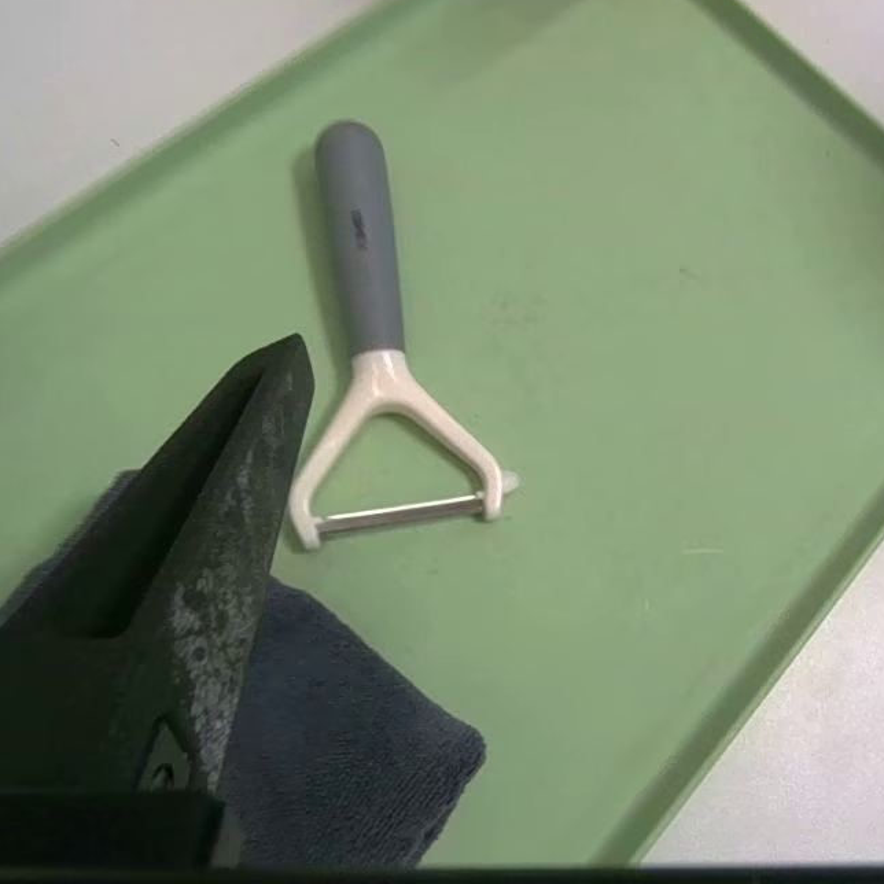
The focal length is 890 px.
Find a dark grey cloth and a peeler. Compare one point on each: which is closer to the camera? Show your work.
Dark grey cloth: pixel (353, 755), depth: about 21.5 cm
Peeler: pixel (383, 391), depth: about 28.2 cm
Comparison: 21.5 < 28.2
Closer: dark grey cloth
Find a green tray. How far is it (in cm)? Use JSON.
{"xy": [713, 288], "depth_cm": 33.5}
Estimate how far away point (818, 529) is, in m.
0.310
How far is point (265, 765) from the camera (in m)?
0.211
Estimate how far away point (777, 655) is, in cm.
29.2
